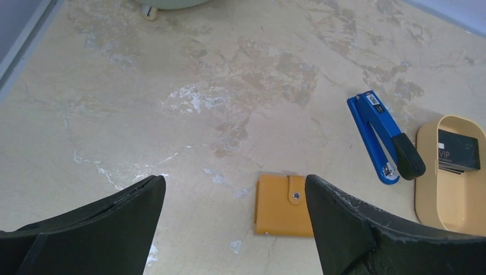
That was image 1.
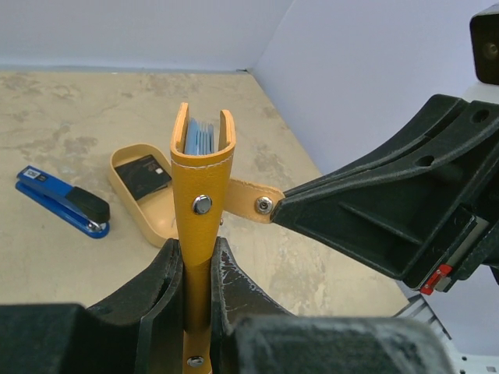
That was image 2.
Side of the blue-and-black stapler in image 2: left.
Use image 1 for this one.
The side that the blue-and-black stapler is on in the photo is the right.
